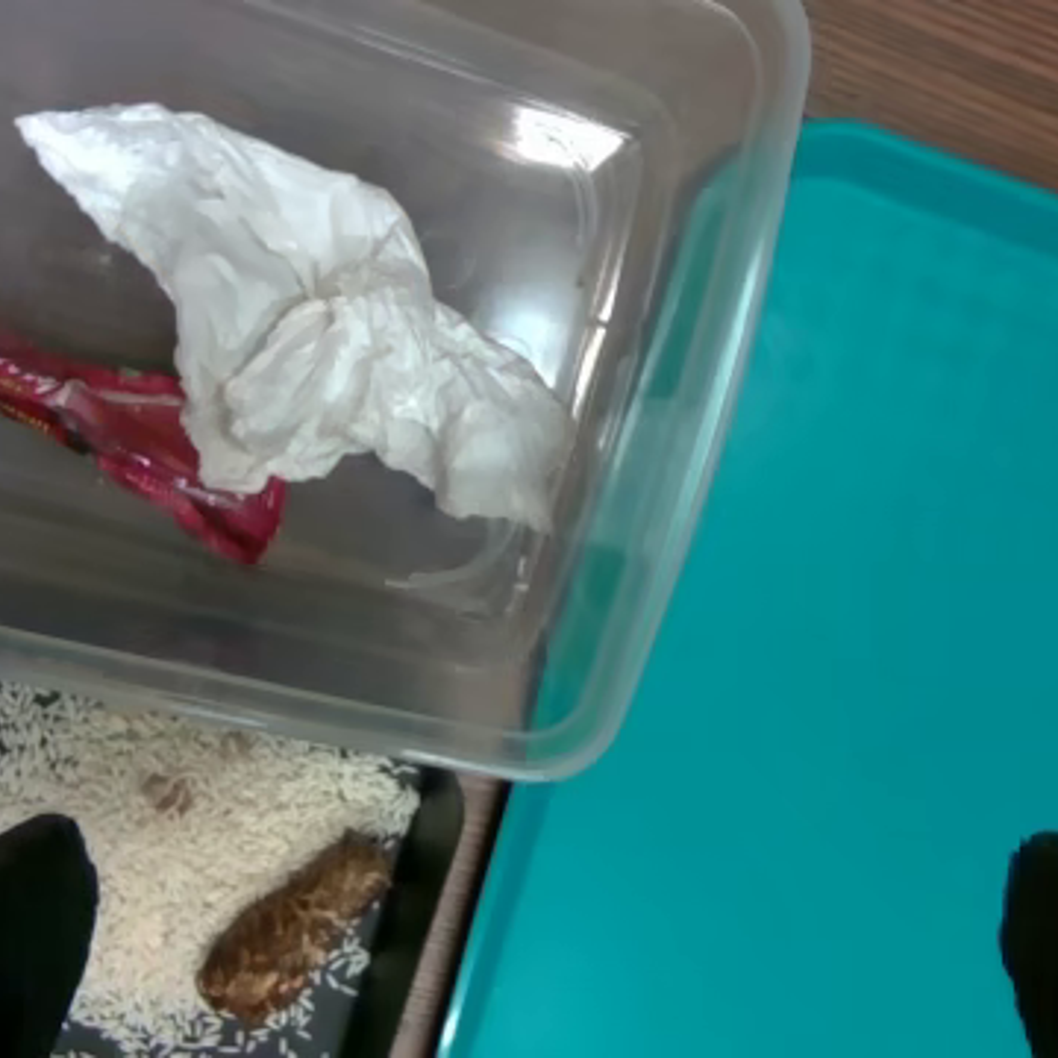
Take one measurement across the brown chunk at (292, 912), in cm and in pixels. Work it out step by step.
True size ≈ 2.6 cm
Edge pixels: (272, 892), (330, 950)
Size in the image = sqrt((330 - 272)^2 + (950 - 892)^2) = 82 px
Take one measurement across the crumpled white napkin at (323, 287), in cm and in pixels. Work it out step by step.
True size ≈ 8.1 cm
Edge pixels: (186, 404), (406, 218)
Size in the image = sqrt((406 - 186)^2 + (404 - 218)^2) = 288 px
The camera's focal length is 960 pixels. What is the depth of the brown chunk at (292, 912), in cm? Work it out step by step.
Depth = focal length * true size / size in the image = 960 * 2.6 / 82 = 30.4 cm
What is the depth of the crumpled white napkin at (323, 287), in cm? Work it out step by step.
Depth = focal length * true size / size in the image = 960 * 8.1 / 288 = 27.0 cm
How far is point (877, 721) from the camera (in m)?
0.34
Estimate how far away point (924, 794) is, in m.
0.35
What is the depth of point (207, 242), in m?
0.26
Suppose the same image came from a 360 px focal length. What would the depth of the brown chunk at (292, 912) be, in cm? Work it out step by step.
Depth = focal length * true size / size in the image = 360 * 2.6 / 82 = 11.4 cm
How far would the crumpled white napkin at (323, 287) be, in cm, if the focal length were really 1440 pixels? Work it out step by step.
Depth = focal length * true size / size in the image = 1440 * 8.1 / 288 = 40.5 cm
